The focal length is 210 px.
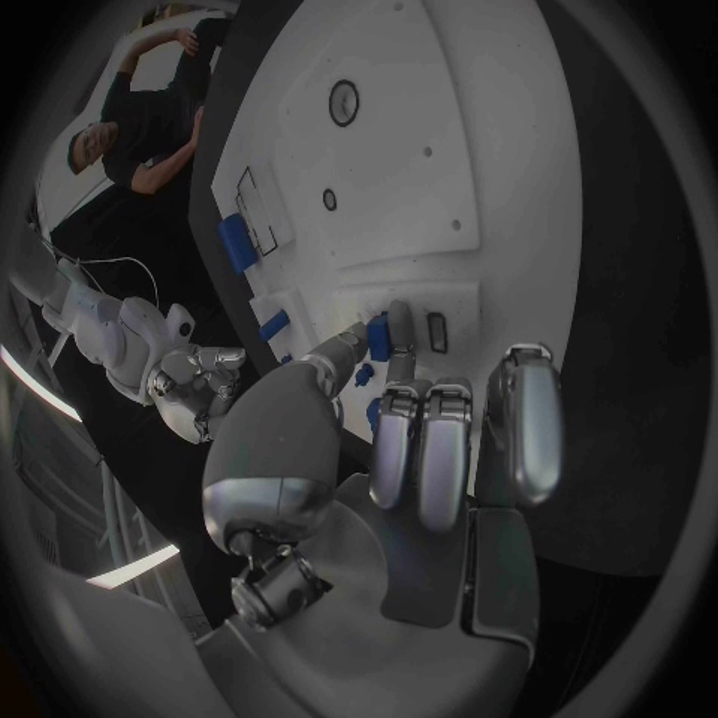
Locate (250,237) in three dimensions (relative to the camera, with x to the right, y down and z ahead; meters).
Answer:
(-0.123, -0.109, 0.190)

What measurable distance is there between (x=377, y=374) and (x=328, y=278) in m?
0.084

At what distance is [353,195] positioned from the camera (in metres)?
0.100

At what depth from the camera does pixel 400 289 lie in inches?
4.58

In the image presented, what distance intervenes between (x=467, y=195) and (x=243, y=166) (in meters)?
0.218

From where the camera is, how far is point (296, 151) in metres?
0.104

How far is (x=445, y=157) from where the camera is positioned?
64 millimetres

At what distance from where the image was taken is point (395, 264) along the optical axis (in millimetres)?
117

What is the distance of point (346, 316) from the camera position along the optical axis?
0.532 feet

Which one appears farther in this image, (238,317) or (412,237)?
(238,317)

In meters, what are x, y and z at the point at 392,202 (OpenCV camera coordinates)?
(0.016, -0.063, 0.090)

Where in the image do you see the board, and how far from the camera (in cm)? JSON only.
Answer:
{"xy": [450, 166], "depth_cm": 6.4}

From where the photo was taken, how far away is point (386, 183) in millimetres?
86

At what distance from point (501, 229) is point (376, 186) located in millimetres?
64

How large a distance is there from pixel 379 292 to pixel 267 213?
11.2 cm

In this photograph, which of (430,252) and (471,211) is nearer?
(471,211)

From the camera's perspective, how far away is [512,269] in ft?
0.248

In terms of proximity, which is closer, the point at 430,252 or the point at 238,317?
the point at 430,252
